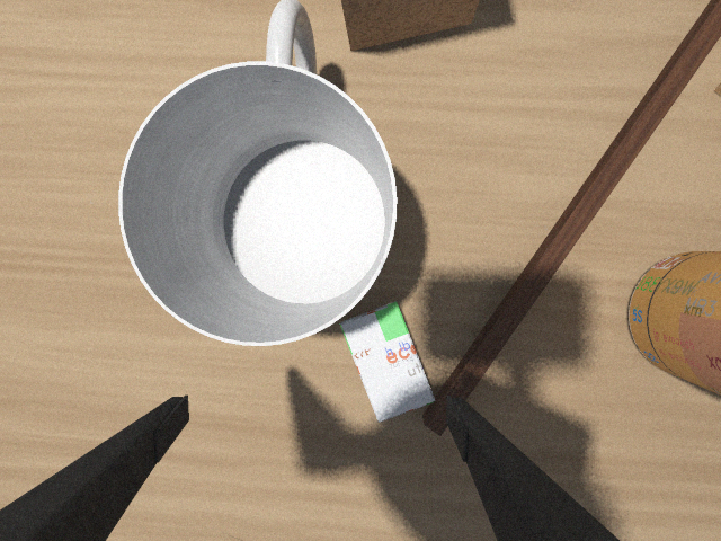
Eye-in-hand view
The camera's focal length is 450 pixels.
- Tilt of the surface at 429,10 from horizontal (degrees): 90
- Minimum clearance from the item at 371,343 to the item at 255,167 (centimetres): 1.3
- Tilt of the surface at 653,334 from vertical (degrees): 0
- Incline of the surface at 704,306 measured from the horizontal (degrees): 90
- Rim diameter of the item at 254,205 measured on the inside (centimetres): 9.7
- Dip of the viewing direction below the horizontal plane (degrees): 86
